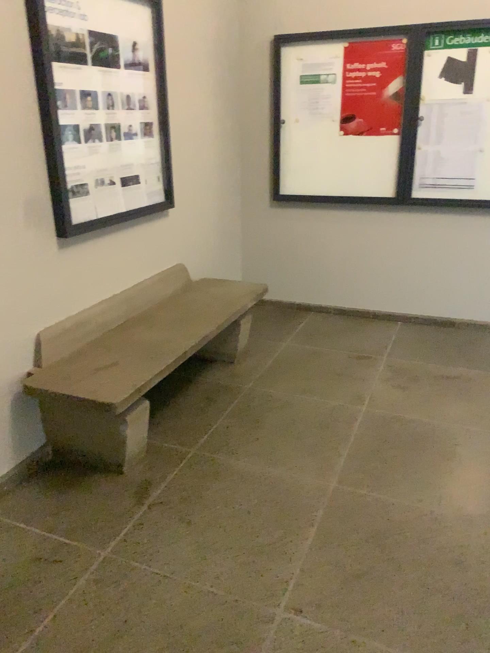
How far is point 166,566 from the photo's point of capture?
1911 millimetres

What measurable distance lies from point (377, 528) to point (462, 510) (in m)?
0.37

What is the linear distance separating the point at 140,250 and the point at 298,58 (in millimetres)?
1844

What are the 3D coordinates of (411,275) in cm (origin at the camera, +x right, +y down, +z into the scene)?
(123, -32, 397)

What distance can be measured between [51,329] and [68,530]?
90 cm

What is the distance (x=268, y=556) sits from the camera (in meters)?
1.95

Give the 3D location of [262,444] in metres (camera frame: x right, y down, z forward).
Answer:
(0.09, 0.60, 2.63)

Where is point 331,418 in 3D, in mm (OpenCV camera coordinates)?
(460, 519, 2834)

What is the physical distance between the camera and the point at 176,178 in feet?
11.1

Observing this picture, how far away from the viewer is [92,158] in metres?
2.62

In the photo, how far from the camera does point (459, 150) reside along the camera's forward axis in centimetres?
357

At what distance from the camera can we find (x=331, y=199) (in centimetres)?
401

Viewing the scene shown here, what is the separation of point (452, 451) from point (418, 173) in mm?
2028

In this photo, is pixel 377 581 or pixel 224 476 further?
pixel 224 476

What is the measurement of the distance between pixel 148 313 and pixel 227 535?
1.42m

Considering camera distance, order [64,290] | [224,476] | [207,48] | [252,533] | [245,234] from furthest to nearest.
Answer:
1. [245,234]
2. [207,48]
3. [64,290]
4. [224,476]
5. [252,533]

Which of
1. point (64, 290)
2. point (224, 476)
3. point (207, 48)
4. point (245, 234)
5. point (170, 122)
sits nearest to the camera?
point (224, 476)

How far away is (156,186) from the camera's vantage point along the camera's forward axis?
125 inches

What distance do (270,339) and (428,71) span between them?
2.04m

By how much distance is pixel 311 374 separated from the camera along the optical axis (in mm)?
3307

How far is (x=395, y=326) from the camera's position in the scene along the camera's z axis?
157 inches

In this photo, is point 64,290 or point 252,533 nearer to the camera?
point 252,533

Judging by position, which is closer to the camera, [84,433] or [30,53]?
[30,53]
